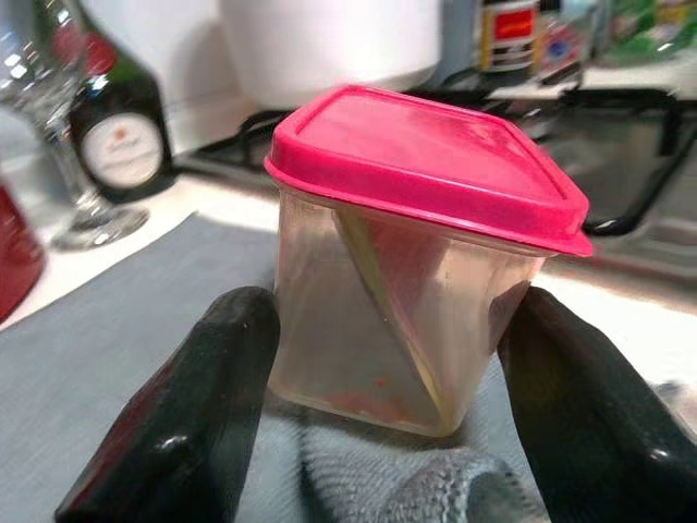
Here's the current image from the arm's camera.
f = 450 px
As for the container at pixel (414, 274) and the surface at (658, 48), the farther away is the surface at (658, 48).
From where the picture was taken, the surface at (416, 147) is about 9 cm away.
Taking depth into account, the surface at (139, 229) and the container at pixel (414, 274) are 27 cm apart.
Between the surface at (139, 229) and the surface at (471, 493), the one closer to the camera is the surface at (471, 493).
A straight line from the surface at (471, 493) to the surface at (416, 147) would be 7 cm long.
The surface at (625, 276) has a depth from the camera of 17 cm.
